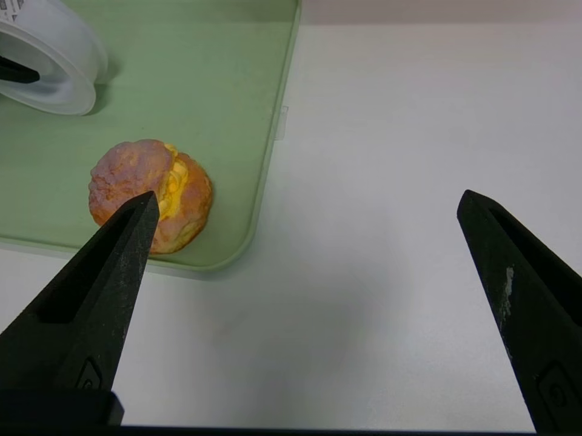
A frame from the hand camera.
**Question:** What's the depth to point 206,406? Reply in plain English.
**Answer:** Looks like 23.2 cm.

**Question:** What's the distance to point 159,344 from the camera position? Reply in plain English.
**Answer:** Around 24.9 cm.

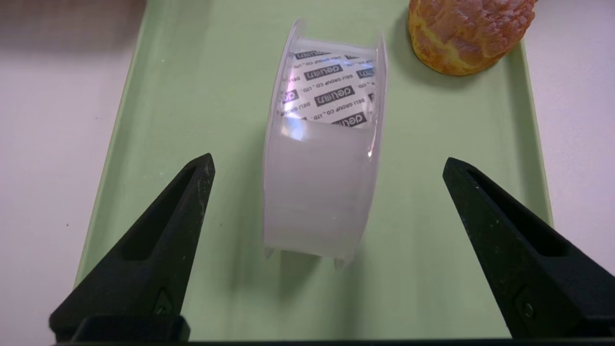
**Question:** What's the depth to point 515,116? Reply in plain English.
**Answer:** Looks like 21.0 cm.

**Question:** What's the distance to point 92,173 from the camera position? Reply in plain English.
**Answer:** Around 19.8 cm.

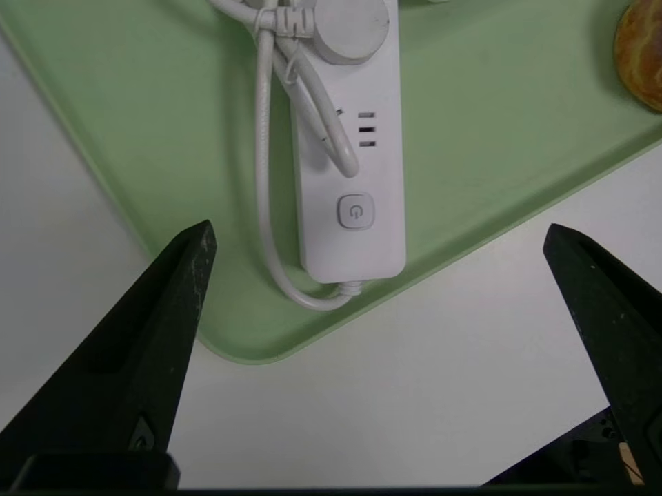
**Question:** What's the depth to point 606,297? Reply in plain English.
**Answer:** Looks like 9.1 cm.

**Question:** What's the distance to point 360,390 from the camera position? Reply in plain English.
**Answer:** Around 25.1 cm.

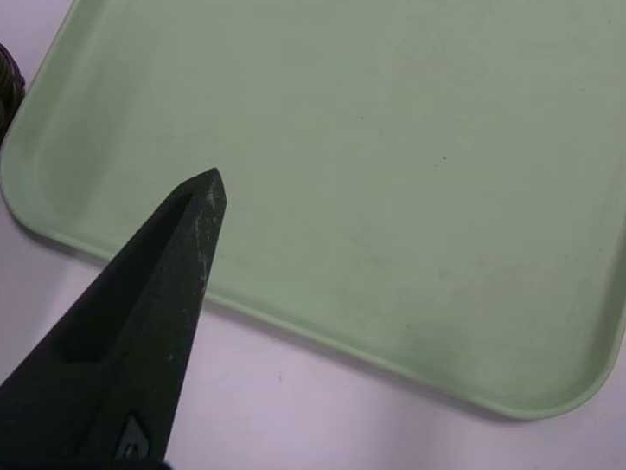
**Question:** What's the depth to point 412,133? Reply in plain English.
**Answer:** Looks like 23.6 cm.

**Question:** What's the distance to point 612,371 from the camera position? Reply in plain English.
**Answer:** Around 20.6 cm.

